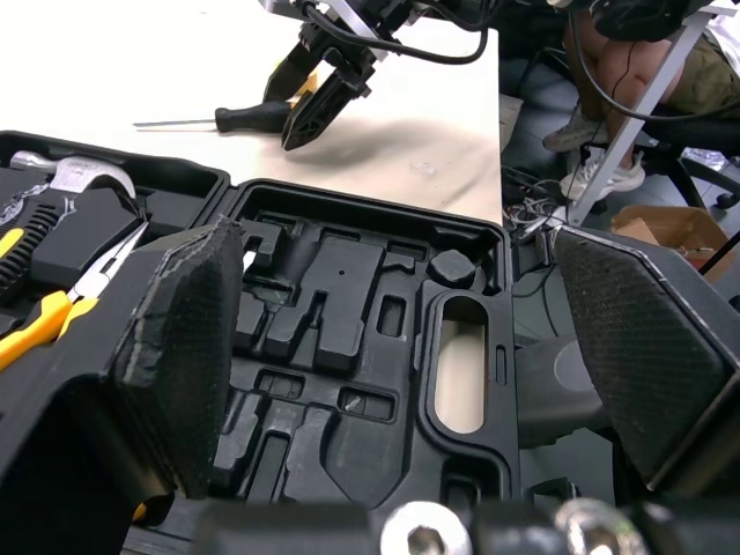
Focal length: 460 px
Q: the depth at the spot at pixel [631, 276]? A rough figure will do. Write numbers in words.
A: Seven centimetres.
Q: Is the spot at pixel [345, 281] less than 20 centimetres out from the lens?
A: No.
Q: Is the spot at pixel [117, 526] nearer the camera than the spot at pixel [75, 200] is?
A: Yes.
